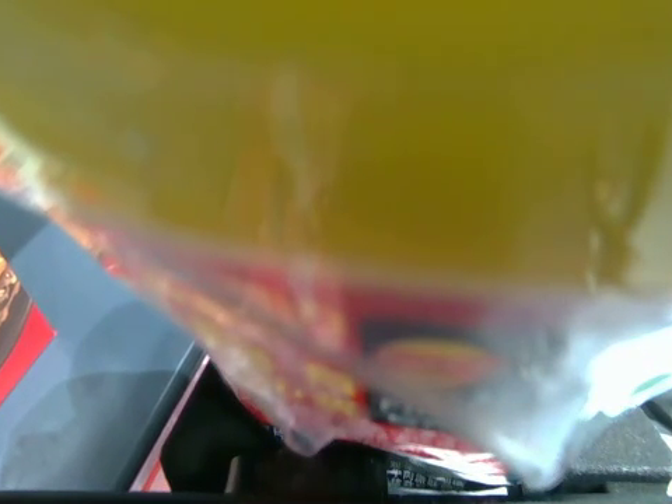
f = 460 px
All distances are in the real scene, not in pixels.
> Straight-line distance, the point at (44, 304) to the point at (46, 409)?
Close to 2.4 inches.
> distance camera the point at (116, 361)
Close to 9.7 inches.
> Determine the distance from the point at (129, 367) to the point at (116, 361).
Around 0.3 inches.
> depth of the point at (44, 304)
Looks like 10.2 inches.
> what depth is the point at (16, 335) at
Maybe 8.8 inches.
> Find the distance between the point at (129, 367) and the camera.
Close to 9.7 inches.
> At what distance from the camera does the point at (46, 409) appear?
Looks like 8.9 inches.
